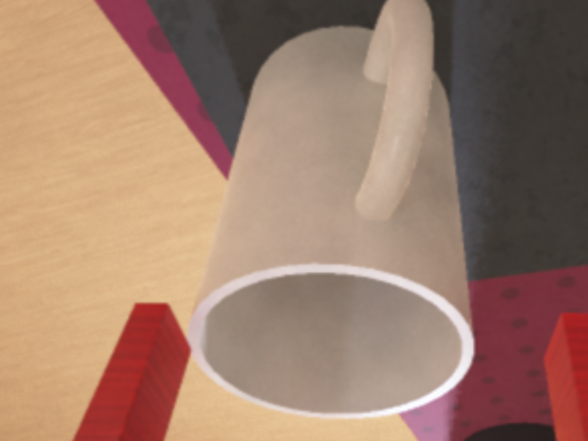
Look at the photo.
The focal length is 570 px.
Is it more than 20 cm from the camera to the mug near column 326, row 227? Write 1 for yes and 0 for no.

0

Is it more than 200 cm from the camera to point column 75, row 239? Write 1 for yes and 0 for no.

0

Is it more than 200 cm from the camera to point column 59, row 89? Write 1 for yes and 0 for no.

0

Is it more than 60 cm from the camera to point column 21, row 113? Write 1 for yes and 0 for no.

1

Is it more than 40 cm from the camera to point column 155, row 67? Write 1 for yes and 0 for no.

0

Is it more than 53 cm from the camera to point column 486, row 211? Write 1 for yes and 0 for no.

0

